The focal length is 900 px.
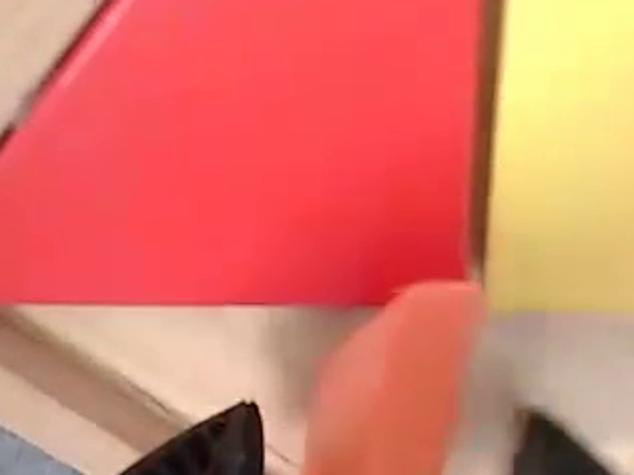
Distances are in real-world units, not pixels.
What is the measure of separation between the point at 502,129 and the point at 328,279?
0.026 m

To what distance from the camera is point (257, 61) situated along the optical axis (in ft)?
0.290

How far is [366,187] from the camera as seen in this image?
96 mm

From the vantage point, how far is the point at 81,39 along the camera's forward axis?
9.1 centimetres

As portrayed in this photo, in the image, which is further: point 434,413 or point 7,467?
point 7,467

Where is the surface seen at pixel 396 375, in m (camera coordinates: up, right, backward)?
(-0.016, 0.009, -0.101)

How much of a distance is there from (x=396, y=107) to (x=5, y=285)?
0.051m

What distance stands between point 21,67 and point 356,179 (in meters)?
0.035

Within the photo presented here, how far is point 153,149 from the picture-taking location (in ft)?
0.312

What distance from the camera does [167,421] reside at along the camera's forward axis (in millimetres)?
129

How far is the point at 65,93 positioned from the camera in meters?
0.092

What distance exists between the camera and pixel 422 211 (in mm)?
97

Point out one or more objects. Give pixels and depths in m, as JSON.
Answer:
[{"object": "red triangle", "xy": [263, 93], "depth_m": 0.090}, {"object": "tray", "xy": [43, 13], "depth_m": 0.088}]

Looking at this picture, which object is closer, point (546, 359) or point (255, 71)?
point (255, 71)

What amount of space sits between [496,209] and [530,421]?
0.117ft

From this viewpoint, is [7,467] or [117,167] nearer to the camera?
[117,167]

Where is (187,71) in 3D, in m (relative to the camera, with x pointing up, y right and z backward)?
(0.016, -0.013, -0.090)

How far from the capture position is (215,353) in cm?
12.2
